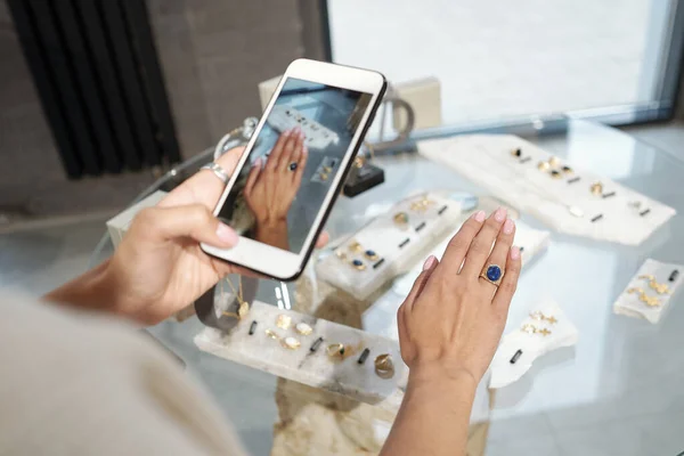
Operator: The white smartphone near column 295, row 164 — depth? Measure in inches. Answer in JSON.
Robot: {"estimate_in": 21.7}
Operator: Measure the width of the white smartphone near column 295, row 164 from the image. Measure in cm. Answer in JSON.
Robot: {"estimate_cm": 5.9}
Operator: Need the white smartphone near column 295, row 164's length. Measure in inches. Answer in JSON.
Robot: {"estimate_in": 5.1}
